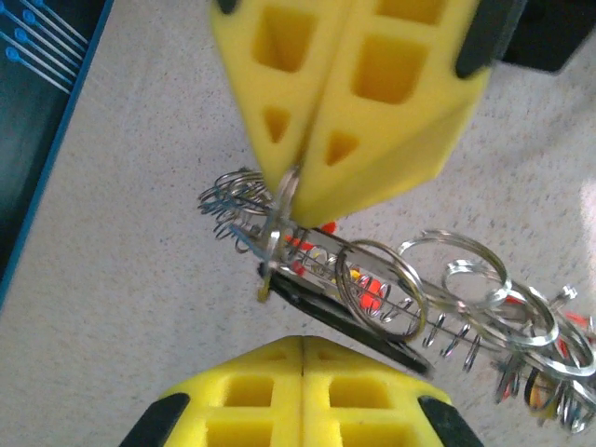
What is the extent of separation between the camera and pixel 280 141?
6.4cm

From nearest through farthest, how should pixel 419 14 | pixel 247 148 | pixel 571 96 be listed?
pixel 419 14 → pixel 571 96 → pixel 247 148

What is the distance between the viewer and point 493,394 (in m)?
0.263

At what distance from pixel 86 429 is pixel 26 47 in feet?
1.873

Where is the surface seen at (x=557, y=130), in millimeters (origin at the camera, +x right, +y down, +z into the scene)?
(222, -79, 307)

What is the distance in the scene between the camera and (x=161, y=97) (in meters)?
0.519

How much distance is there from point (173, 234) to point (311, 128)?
0.393 m

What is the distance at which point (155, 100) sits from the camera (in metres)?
0.522

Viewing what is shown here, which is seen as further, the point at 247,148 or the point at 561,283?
the point at 247,148

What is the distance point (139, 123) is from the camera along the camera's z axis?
51.8 centimetres

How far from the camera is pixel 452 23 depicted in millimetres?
56

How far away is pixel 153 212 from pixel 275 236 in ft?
1.368

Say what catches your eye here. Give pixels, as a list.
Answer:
- spring-like coil (450, 345)

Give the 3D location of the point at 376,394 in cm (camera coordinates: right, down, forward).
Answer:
(1.5, 3.3, 7.0)

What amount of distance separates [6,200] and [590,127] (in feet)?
2.389

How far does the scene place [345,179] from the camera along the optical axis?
6.2cm

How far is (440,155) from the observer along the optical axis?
7.0 cm
